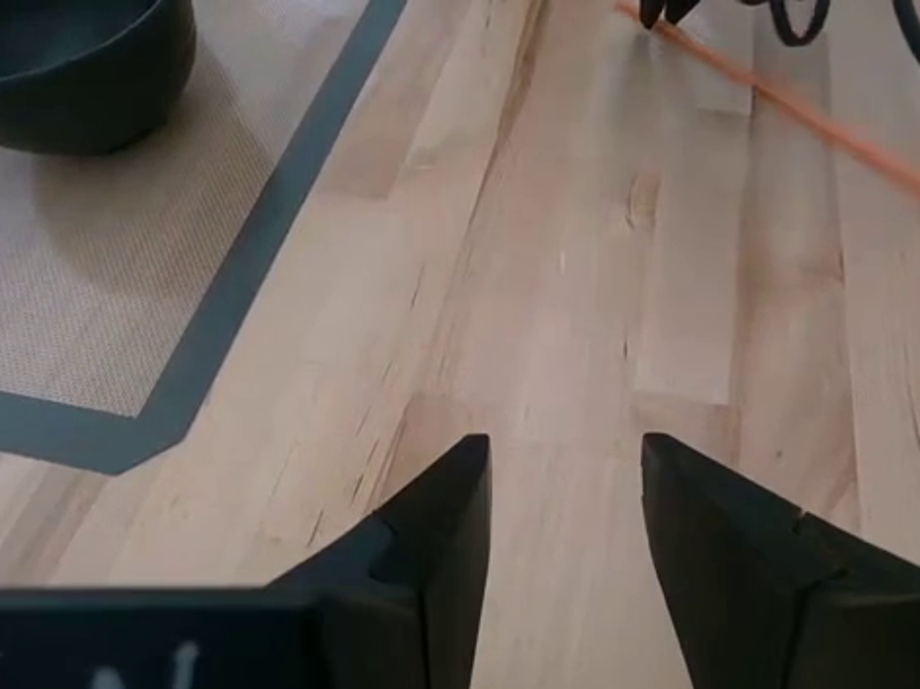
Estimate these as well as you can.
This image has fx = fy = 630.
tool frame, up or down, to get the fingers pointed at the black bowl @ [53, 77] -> up
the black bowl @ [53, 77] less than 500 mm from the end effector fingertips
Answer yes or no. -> yes
